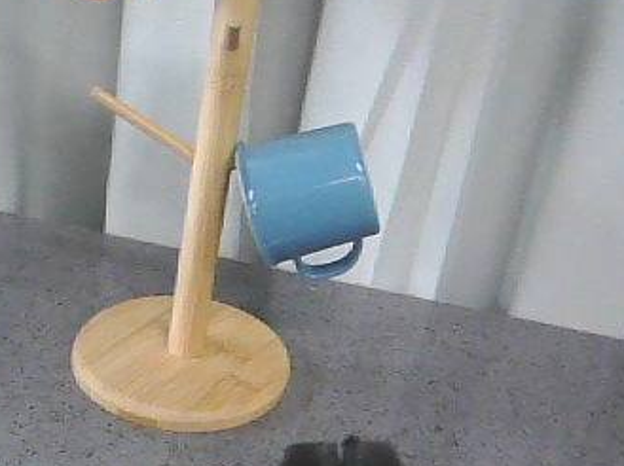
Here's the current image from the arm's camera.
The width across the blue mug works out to 2.7 inches.
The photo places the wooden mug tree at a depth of 21.8 inches.
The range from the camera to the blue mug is 19.4 inches.
